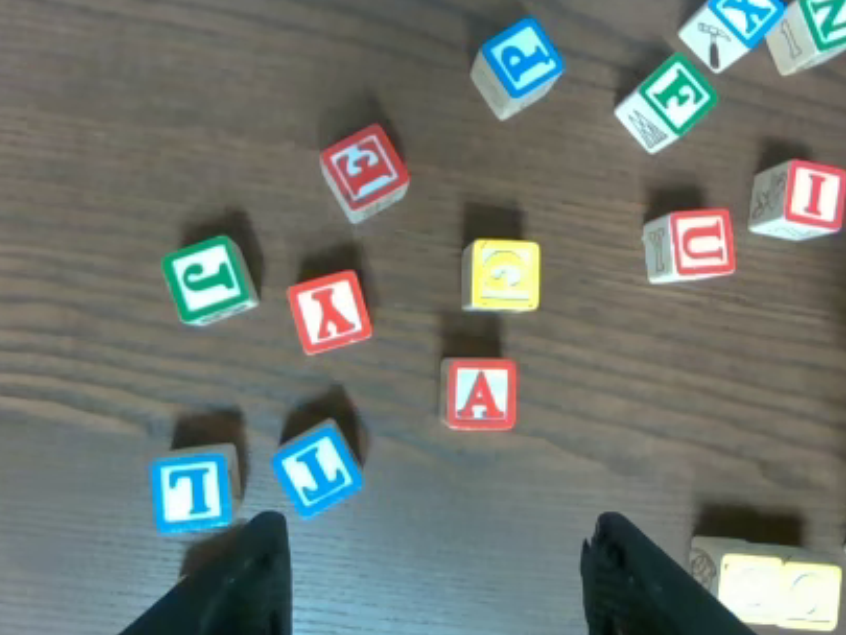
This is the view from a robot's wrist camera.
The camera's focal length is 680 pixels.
How far ahead of the fingertips, along the approach axis, is the yellow block at (504, 260)?
A: 12.4cm B: 35.3cm C: 20.9cm
-> C
How far do I need to slide sideways to line up with the yellow block at (504, 260)?
A: left 3.2cm B: right 3.2cm
-> B
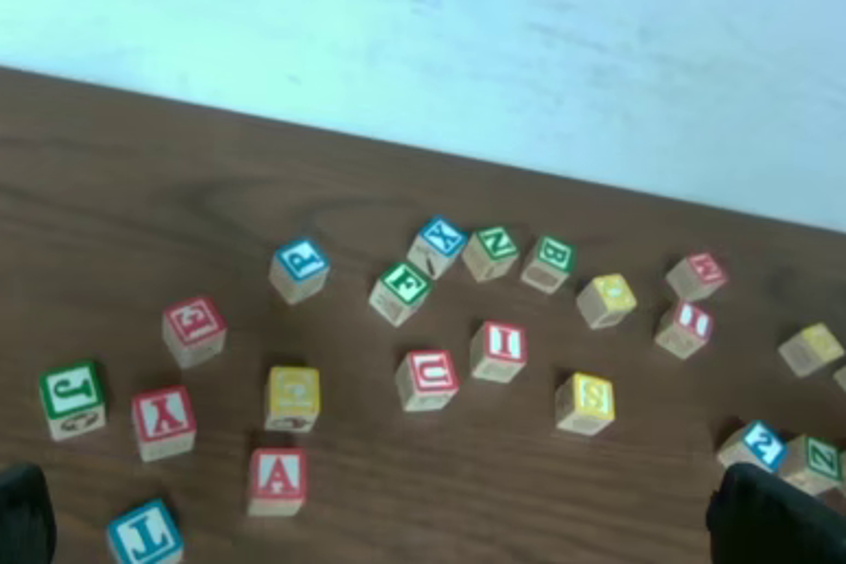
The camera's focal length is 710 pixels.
How far ahead of the fingertips, along the approach axis, is the block at (145, 538)?
A: 10.4cm B: 19.4cm
-> B
How far do I need to slide sideways to line up with the block at (145, 538)?
A: left 12.0cm B: right 12.0cm
-> A
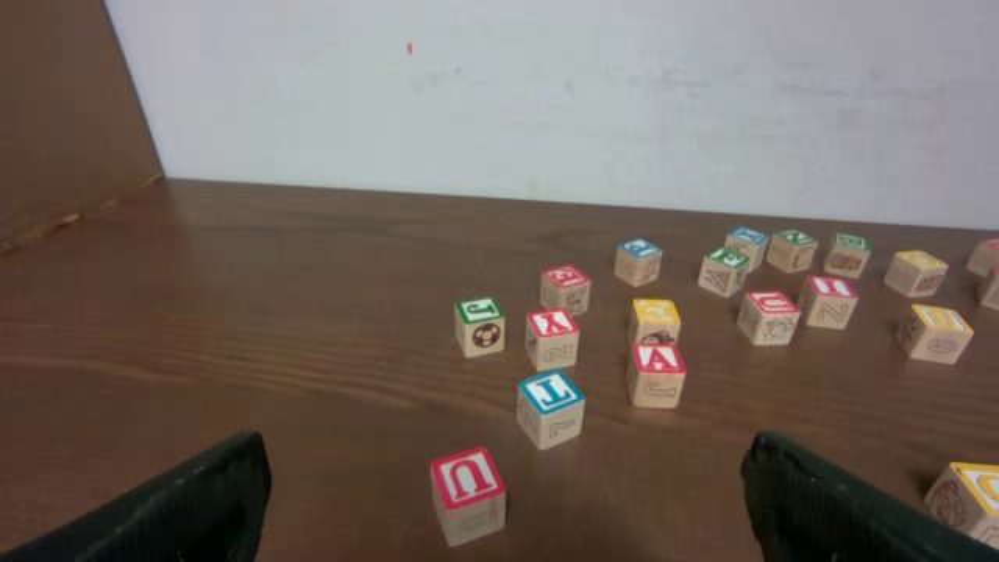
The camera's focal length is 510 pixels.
How far ahead of the fingertips, along the approach axis, is the block at (550, 395)?
A: 36.7cm B: 24.7cm C: 54.3cm D: 16.7cm
-> D
How far do I need to slide sideways to line up with the block at (550, 395)?
A: right 2.8cm B: left 2.8cm
-> A
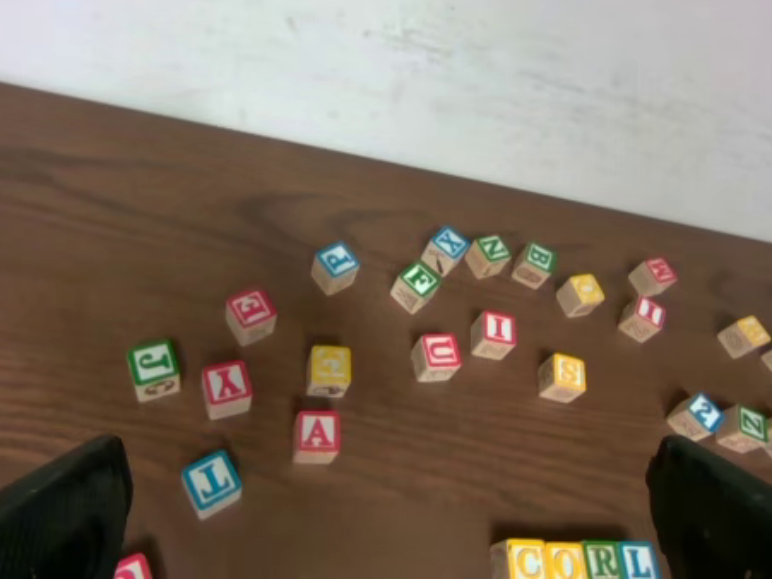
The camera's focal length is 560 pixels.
How far ahead of the fingertips, along the approach axis, is the block at (213, 483)?
A: 28.4cm B: 19.3cm C: 41.8cm
-> B
How far do I need to slide sideways to line up with the block at (213, 483)?
A: right 11.2cm B: left 11.2cm
-> B
